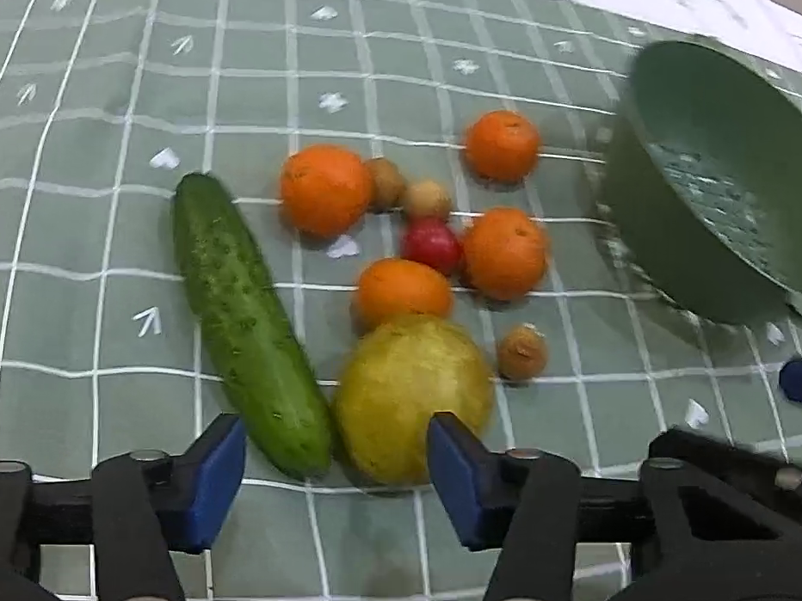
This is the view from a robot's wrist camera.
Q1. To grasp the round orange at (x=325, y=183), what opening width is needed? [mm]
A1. Approximately 45 mm.

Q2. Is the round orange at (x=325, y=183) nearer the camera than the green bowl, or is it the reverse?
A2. The round orange.

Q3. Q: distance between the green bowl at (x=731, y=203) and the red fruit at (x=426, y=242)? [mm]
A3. Approximately 264 mm.

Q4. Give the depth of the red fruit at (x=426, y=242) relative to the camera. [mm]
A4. Approximately 317 mm.

